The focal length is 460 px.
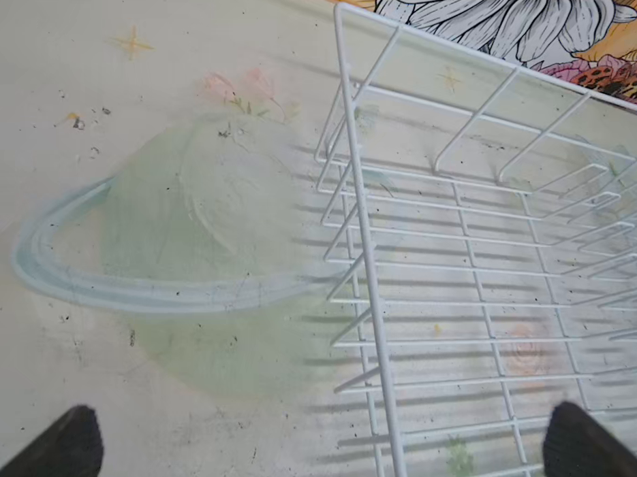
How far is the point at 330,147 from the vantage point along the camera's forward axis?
380 millimetres

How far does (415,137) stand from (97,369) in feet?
1.028

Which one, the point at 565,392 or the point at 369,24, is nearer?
the point at 565,392

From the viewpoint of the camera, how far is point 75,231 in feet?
0.903

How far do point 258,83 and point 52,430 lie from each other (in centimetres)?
32.1

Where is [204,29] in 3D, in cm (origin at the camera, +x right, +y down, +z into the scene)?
(-9.6, -16.4, 36.7)

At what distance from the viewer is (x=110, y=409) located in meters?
0.254

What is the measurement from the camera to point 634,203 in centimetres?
55.6

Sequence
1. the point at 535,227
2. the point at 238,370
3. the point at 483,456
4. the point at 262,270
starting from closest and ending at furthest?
the point at 238,370, the point at 262,270, the point at 483,456, the point at 535,227

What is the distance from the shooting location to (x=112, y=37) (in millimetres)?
329

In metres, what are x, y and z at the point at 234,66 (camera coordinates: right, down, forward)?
(-0.070, -0.135, 0.368)

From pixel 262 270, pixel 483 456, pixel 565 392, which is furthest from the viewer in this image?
pixel 565 392

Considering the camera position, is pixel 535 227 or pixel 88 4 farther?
pixel 535 227

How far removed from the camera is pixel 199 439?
0.268 meters

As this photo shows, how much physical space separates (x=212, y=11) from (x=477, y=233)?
29.9 centimetres

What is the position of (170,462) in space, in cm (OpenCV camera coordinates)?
(-7.7, 10.7, 25.9)

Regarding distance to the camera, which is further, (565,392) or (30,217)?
(565,392)

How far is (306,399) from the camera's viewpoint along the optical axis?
0.986ft

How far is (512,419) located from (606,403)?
11.4 cm

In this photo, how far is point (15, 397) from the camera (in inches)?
9.43

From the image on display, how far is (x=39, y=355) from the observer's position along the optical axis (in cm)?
24.9

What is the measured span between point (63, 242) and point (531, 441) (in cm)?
34.8

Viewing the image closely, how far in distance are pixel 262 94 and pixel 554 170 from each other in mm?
344
